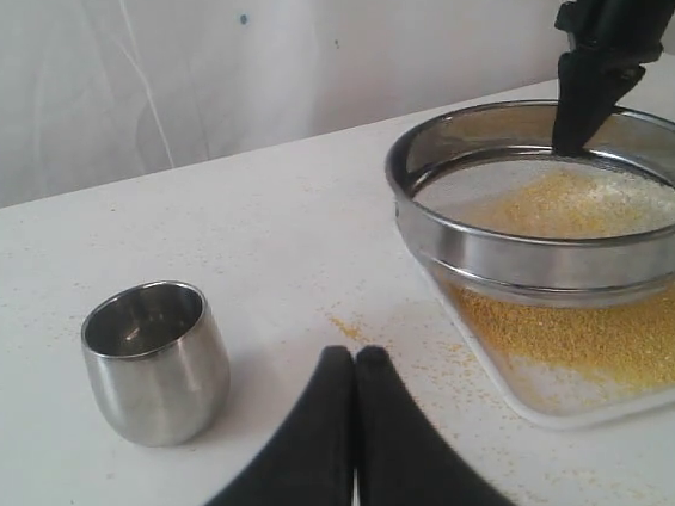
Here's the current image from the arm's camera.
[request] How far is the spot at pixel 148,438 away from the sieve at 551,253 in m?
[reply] 0.248 m
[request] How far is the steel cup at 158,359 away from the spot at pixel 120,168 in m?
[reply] 0.519 m
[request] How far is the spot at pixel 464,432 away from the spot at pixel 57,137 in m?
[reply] 0.618 m
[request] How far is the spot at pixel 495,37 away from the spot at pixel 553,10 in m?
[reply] 0.099 m
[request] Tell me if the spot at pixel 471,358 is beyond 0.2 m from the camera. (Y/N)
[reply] Y
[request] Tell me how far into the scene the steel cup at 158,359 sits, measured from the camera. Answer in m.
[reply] 0.311 m
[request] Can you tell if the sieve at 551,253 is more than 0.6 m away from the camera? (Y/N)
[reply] N
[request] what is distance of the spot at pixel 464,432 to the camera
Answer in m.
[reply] 0.335 m
